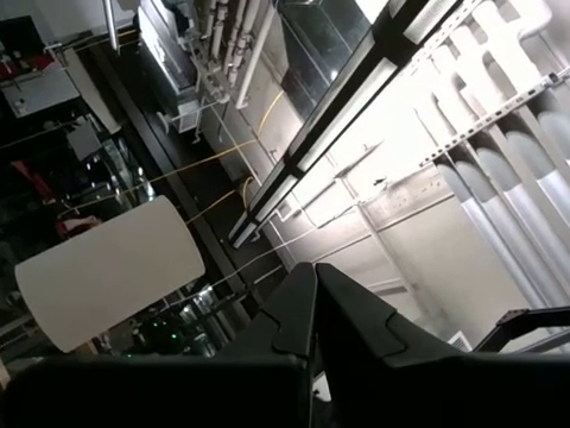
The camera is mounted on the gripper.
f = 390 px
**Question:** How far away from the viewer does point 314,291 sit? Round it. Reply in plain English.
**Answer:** The distance from the camera to point 314,291 comes out to 9 cm.

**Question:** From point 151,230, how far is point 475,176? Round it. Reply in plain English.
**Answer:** The actual distance between point 151,230 and point 475,176 is close to 188 cm.

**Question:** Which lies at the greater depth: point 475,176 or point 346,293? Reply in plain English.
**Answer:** Of point 475,176 and point 346,293, the more distant from the viewpoint is point 475,176.

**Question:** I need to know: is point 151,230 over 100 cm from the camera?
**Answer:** no

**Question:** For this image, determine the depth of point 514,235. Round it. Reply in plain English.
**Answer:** The distance from the camera to point 514,235 comes out to 196 cm.

